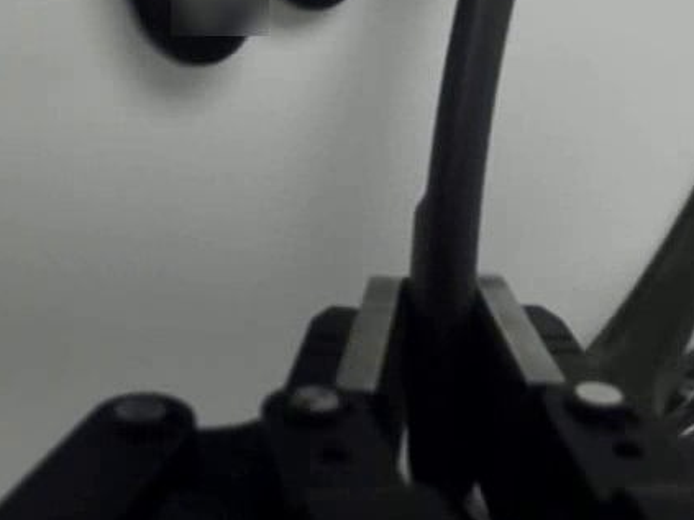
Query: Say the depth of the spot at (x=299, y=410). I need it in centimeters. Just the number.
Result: 12.9
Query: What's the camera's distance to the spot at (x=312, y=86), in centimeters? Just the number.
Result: 22.9
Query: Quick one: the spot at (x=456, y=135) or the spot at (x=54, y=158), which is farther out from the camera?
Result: spot at (x=54, y=158)
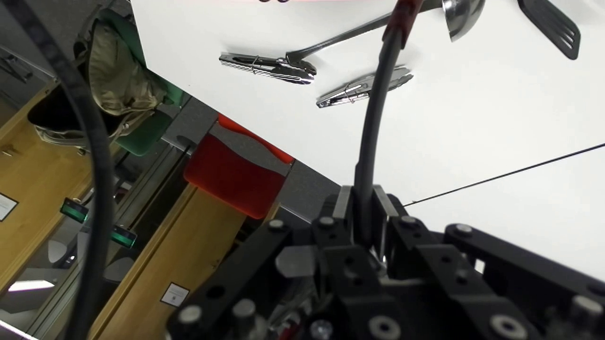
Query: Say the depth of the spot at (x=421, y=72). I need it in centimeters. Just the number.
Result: 46.3
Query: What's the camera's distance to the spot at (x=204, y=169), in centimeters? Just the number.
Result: 162.6
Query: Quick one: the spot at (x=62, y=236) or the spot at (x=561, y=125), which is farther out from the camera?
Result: spot at (x=62, y=236)
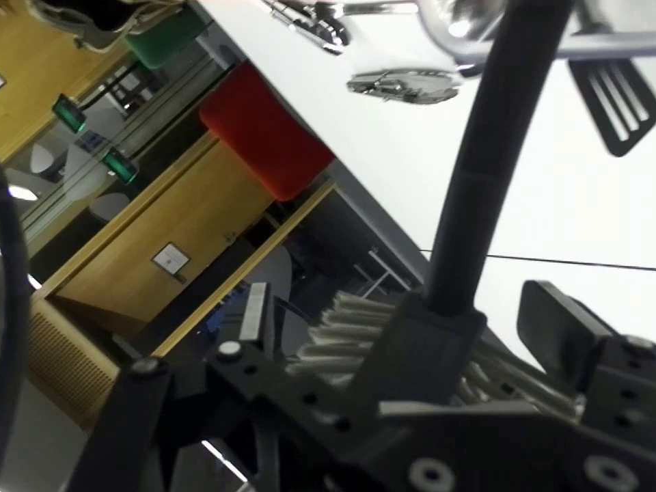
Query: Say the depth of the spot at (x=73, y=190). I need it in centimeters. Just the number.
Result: 364.5
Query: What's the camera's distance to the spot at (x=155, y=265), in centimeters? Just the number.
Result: 417.0
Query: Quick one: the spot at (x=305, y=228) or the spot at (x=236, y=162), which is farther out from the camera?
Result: spot at (x=305, y=228)
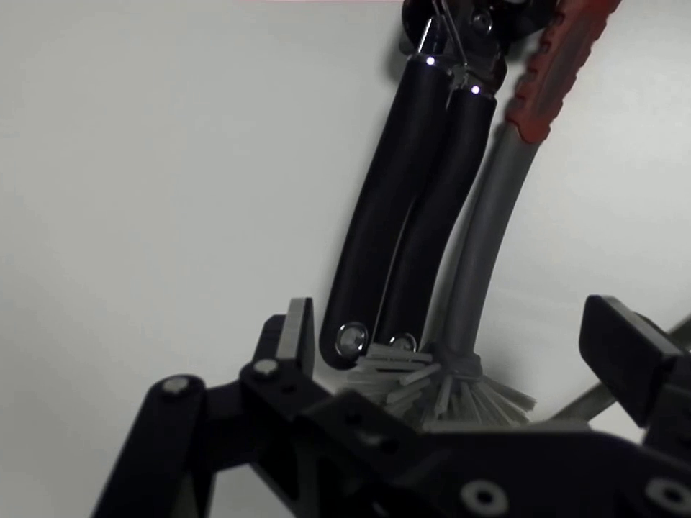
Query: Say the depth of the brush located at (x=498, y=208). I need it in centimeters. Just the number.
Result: 21.1
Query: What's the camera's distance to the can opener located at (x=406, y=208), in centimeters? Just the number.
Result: 20.4
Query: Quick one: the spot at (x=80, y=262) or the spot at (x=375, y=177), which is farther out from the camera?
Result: spot at (x=80, y=262)
